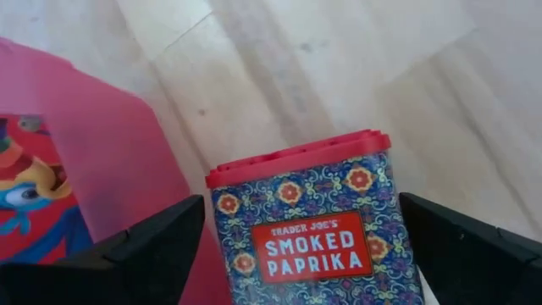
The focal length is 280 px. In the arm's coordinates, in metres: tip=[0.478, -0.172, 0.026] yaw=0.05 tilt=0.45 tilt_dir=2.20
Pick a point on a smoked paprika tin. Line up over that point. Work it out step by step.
Smoked paprika tin: at (309, 224)
Spot straight below the gripper: (298, 203)
Gap right in the picture ≈ 0.007 m
Gap up in the picture ≈ -0.004 m
Picture right, in the arm's axes = (cos(yaw), sin(yaw)) = (cos(0.05), sin(0.05)) = (0.999, 0.050)
Picture up, in the arm's axes = (-sin(yaw), cos(yaw)) = (-0.050, 0.999)
Move = gap right × picture right + gap up × picture up = 0.007 × (0.999, 0.050) + (-0.004) × (-0.050, 0.999) = (0.007, -0.004) m
Target = tip + move = (0.478, -0.172) + (0.007, -0.004) = (0.485, -0.176) m
Length of the move = √(0.007² + (-0.004)²) = 0.008 m
Lined up to begin with (within 0.02 m)? 0.008 < 0.02, so yes
